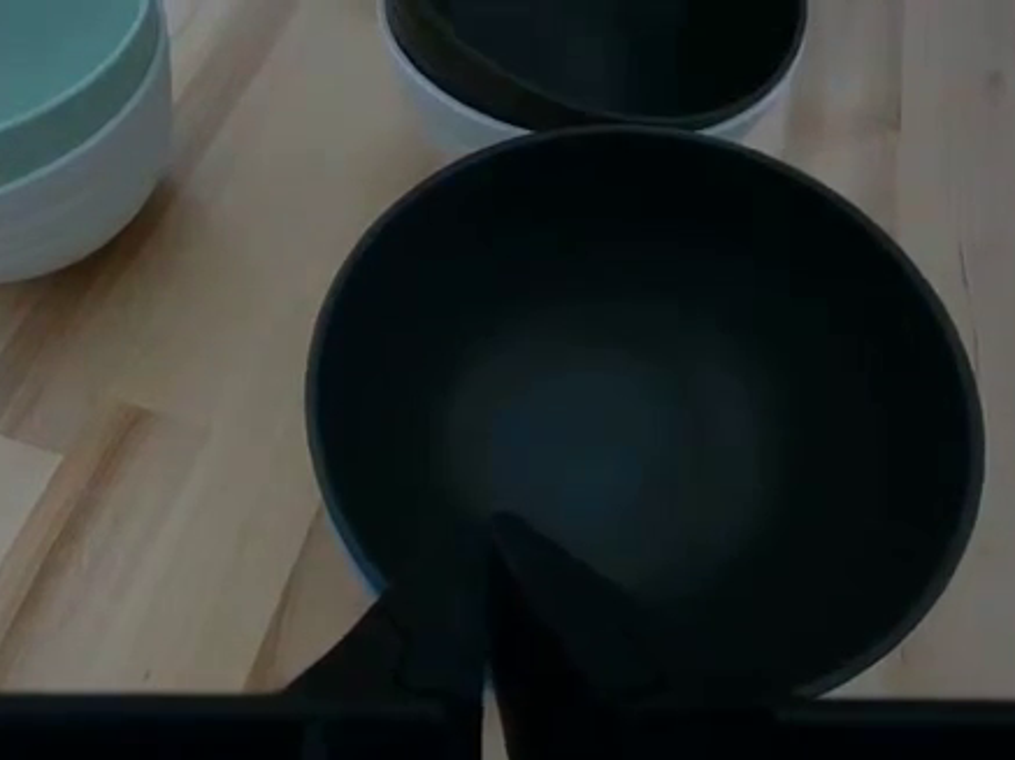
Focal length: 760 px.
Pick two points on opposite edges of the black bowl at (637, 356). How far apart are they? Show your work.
Physical size ≈ 15.3 cm
Edge pixels: (333, 286), (975, 512)
Size in pixels = √((975 - 333)² + (512 - 286)²) = 681 px
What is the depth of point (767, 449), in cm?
21.0
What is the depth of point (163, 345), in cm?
28.9
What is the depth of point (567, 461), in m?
0.219
